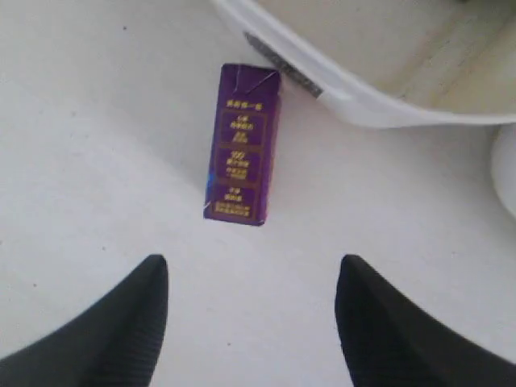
How far to the side of the end effector does the dark purple carton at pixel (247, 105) lie? left: 0.3cm
I'm the arm. In my wrist camera, how far is the dark purple carton above or below where I'm pointing? up: 3.4cm
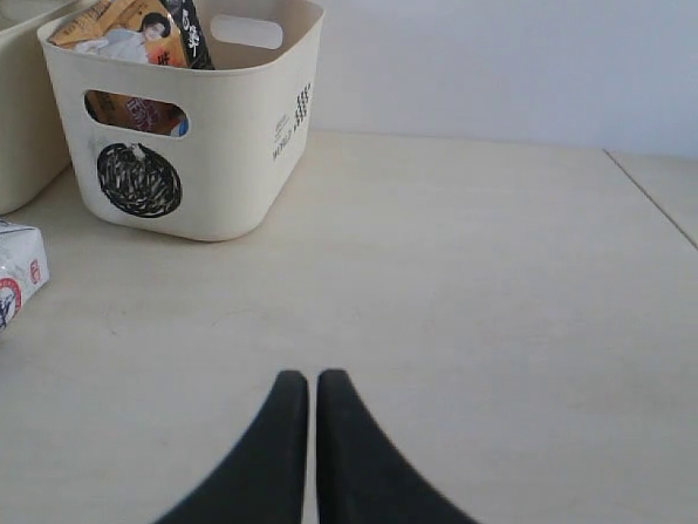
How far to the side of the end effector does the circle bin at pixel (246, 109) lie? left: 4.7cm
I'm the arm. In my wrist camera, how far is the circle bin at pixel (246, 109) above or below where I'm pointing? up: 2.8cm
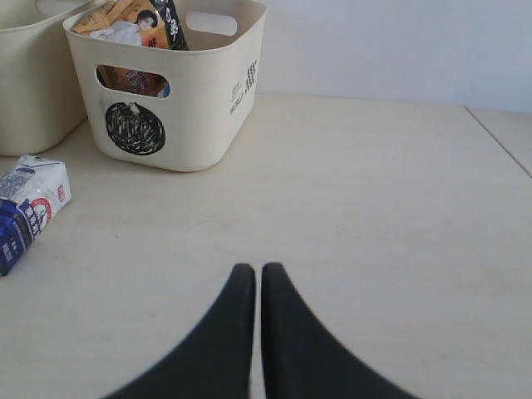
How far to the side of the end effector does the circle bin at pixel (194, 124) lie? left: 6.8cm
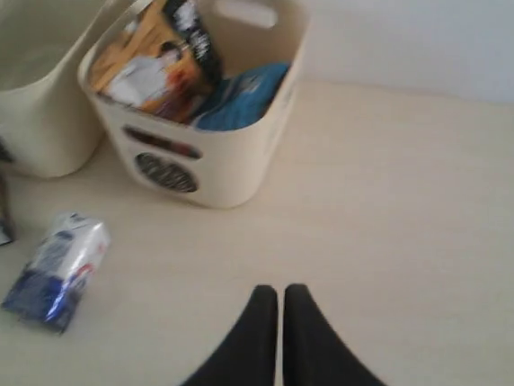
How far to the side of the end effector does the circle bin at pixel (50, 130) lie? left: 22.3cm
